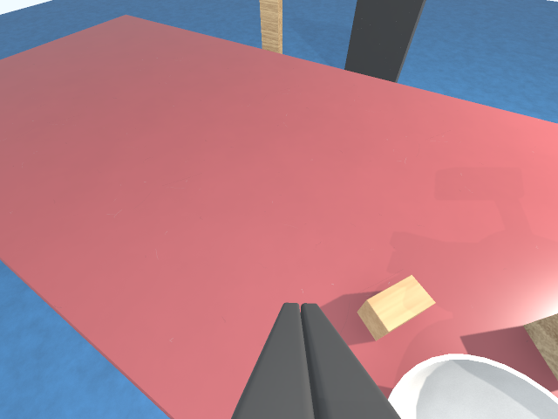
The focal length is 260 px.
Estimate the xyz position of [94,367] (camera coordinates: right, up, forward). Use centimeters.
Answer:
(-56.6, -48.3, 79.6)

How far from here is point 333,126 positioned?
39.6cm

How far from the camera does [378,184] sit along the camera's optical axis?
0.322 metres

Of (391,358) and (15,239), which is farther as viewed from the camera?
(15,239)

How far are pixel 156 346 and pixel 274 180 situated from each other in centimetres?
21.1

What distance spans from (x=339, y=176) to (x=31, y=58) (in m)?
0.701

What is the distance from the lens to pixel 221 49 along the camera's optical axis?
0.569 meters

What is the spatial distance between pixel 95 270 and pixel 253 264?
0.156m

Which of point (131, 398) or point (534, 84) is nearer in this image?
point (131, 398)

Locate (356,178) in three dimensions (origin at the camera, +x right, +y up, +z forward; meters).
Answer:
(0.098, 0.039, 0.328)

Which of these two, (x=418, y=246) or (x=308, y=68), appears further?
(x=308, y=68)

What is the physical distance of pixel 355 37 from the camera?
165.0 centimetres

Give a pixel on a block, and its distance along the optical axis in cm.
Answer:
[394,306], 20.0 cm

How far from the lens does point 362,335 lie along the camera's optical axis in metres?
0.218

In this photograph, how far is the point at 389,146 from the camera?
0.366m

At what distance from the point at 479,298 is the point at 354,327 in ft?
0.393

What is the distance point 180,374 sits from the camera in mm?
202

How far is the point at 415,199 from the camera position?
0.307 meters
